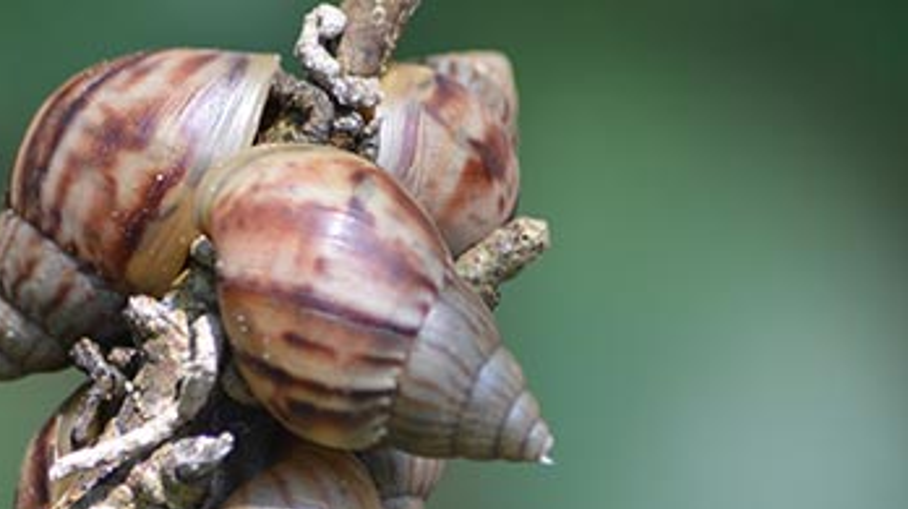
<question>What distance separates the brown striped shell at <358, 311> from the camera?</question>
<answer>about 42.0 centimeters</answer>
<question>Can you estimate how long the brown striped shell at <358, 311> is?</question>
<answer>about 5.9 centimeters</answer>
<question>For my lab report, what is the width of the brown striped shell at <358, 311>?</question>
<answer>about 3.4 centimeters</answer>
